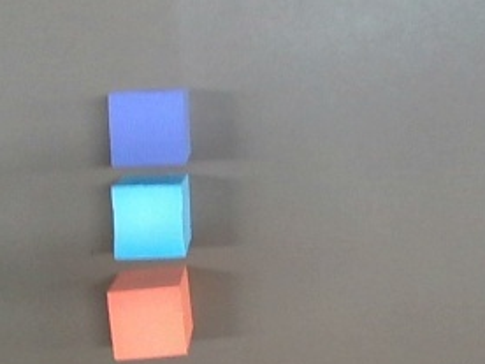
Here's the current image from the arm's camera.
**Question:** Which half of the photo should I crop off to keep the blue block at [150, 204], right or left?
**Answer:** Right

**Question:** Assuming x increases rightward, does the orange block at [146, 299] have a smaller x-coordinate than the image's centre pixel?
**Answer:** Yes

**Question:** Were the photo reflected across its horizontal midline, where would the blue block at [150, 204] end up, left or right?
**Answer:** Left

